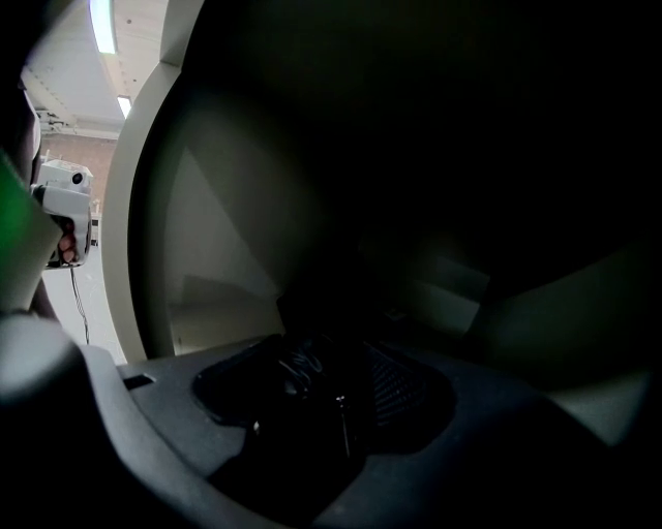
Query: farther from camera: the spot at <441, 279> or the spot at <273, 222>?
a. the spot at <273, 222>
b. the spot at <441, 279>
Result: b
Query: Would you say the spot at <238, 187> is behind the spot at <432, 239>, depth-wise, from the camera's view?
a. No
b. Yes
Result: a
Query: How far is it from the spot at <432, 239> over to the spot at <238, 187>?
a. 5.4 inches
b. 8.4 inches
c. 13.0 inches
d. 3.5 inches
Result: c
